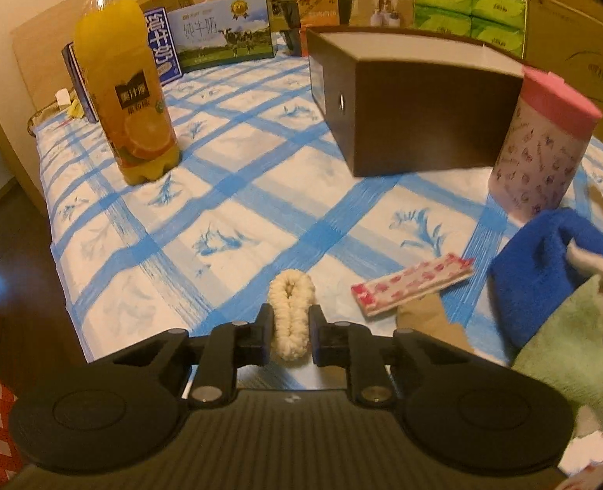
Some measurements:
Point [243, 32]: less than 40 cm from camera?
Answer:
no
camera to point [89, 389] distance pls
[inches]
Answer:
approx. 1.9 in
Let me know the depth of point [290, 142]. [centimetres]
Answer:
approx. 32.7 cm
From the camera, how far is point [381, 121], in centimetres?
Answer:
approx. 22.7 cm
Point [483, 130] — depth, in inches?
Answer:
approx. 9.3 in
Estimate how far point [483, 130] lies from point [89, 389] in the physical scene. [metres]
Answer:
approx. 0.340 m
